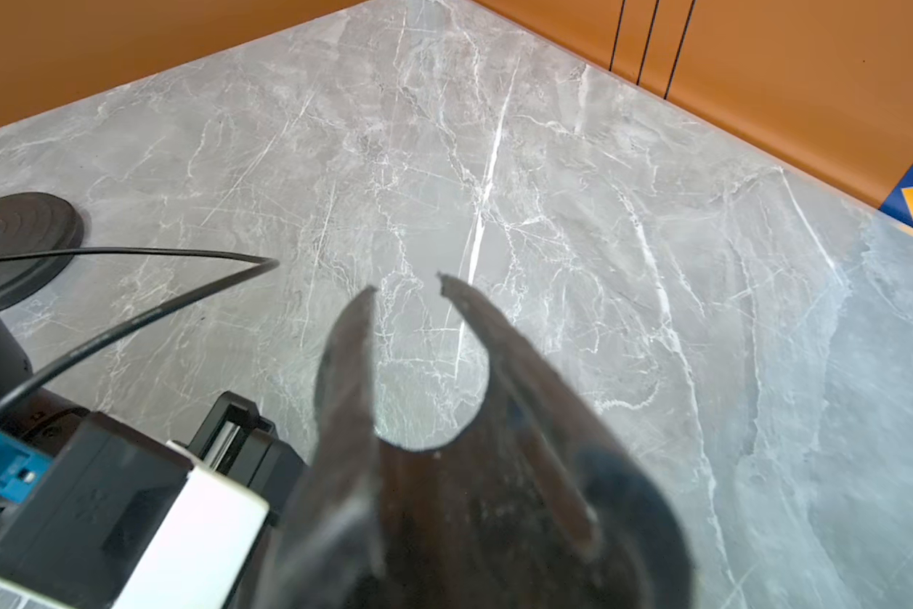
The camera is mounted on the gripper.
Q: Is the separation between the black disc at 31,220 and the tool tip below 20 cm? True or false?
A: False.
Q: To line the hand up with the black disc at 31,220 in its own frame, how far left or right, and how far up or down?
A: 31.9 cm left, 5.9 cm down.
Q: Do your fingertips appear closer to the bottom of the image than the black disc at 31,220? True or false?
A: True.
